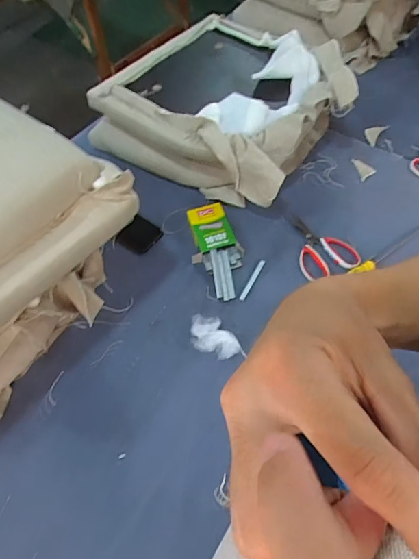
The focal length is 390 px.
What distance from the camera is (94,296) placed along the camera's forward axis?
67.9 cm

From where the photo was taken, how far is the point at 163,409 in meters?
0.68

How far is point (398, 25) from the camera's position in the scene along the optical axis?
116.0 centimetres

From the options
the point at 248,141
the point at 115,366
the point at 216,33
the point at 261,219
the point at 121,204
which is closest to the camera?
the point at 121,204

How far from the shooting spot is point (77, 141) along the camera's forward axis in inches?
38.66

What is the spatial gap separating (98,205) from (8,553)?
1.712 feet

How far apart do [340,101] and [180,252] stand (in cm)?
51.4

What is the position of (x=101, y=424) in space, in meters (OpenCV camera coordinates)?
(-0.183, 0.246, 0.661)

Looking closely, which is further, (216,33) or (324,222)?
(216,33)

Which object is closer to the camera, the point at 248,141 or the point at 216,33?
the point at 248,141

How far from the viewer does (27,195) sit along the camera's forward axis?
528 mm

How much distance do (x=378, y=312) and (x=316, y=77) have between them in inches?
31.63

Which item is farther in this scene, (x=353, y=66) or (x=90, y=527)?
(x=353, y=66)

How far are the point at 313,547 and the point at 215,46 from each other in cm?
113.1

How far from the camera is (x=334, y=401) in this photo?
12.9 centimetres

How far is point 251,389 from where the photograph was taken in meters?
0.15

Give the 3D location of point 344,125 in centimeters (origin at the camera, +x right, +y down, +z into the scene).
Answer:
(34.3, -39.2, 98.8)

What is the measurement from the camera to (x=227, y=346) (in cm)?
68.5

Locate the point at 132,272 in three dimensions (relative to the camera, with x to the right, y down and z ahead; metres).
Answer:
(-0.158, -0.013, 0.799)

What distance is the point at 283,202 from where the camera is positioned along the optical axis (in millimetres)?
883

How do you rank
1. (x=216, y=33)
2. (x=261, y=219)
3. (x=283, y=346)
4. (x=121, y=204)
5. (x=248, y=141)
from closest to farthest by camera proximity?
(x=283, y=346)
(x=121, y=204)
(x=248, y=141)
(x=261, y=219)
(x=216, y=33)

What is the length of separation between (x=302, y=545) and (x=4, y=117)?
632 millimetres

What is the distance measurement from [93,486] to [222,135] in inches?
26.30
